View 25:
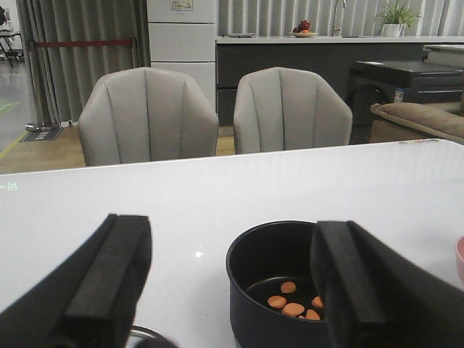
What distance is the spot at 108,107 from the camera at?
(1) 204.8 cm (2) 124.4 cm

2

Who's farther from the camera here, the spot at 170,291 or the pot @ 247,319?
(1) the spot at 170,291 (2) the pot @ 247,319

1

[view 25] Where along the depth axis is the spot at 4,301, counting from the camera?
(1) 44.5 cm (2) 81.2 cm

1

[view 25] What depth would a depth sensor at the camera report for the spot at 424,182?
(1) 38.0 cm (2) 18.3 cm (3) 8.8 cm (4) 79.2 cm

4

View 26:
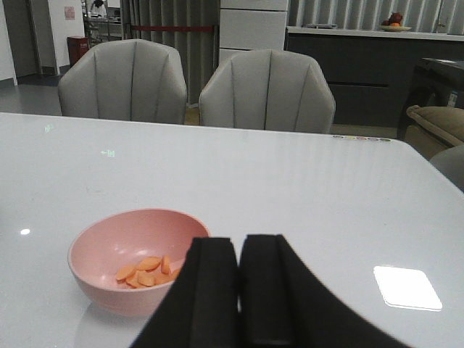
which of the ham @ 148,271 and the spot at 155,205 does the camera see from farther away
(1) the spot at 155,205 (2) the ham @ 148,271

1

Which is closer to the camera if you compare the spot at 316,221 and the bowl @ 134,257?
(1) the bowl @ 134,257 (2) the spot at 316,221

1

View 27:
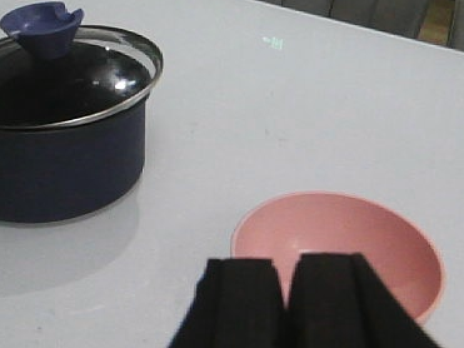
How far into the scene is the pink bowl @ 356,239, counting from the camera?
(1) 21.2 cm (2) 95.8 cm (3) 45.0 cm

3

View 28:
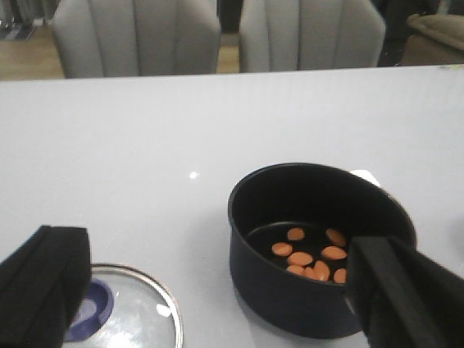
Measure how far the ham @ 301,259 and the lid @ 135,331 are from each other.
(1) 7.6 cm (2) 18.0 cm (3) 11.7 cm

2

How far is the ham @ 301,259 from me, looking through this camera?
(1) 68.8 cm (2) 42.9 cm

2

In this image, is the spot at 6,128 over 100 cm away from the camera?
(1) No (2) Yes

1

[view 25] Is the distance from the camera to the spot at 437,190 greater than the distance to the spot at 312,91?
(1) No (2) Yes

1

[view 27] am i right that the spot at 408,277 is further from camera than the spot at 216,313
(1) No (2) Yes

2

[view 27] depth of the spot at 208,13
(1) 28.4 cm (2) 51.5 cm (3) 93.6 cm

3

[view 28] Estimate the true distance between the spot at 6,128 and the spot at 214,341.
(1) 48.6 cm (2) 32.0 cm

1

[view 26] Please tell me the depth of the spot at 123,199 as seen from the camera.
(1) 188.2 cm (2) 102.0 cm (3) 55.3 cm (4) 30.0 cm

3

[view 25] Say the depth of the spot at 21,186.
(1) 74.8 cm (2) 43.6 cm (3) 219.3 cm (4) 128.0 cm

1

